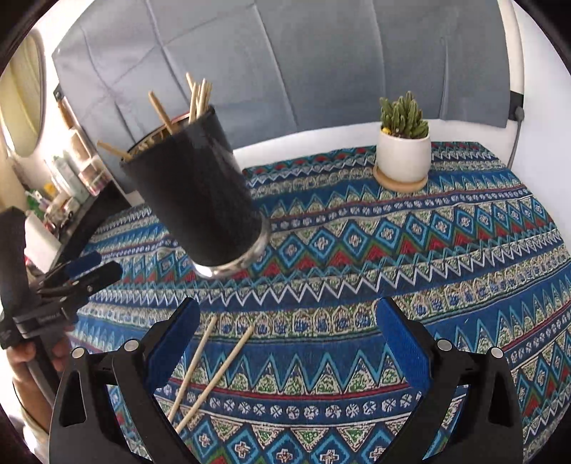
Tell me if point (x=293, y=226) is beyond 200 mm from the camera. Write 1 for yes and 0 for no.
1

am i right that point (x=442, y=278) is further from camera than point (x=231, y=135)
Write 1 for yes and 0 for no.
0

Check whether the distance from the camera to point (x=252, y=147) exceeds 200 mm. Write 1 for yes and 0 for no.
1

